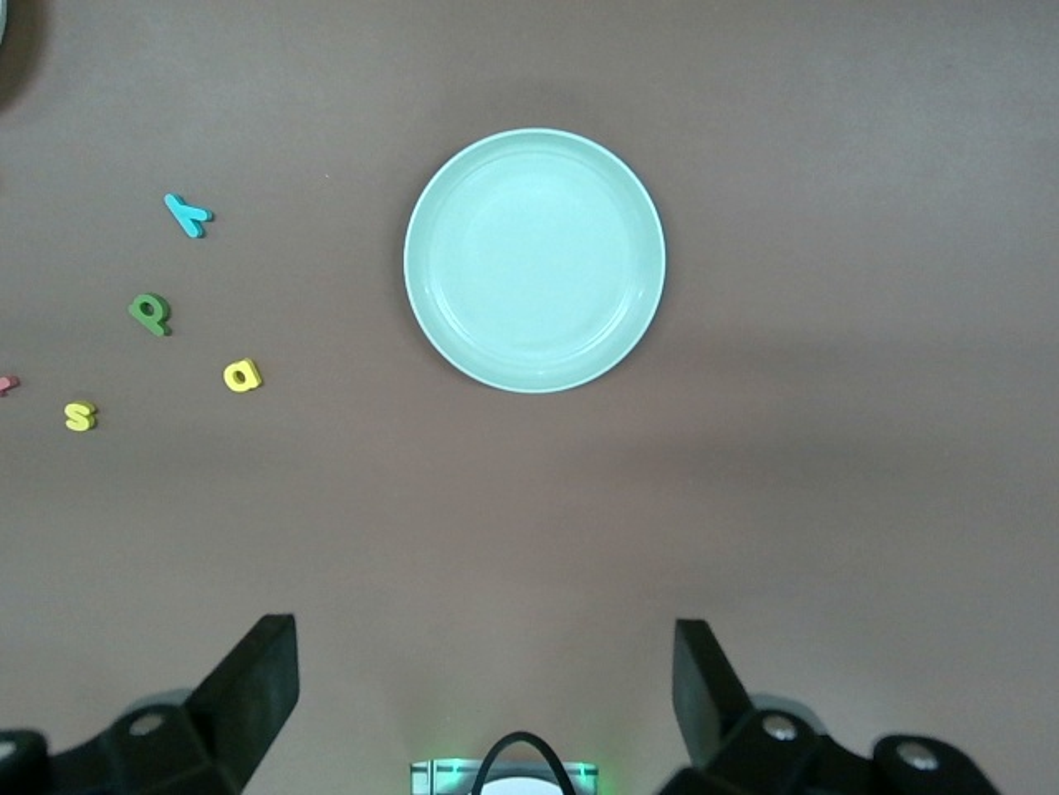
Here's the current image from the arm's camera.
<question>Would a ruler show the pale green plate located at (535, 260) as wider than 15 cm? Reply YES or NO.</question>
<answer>YES.</answer>
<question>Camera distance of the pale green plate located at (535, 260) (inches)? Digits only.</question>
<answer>19.9</answer>
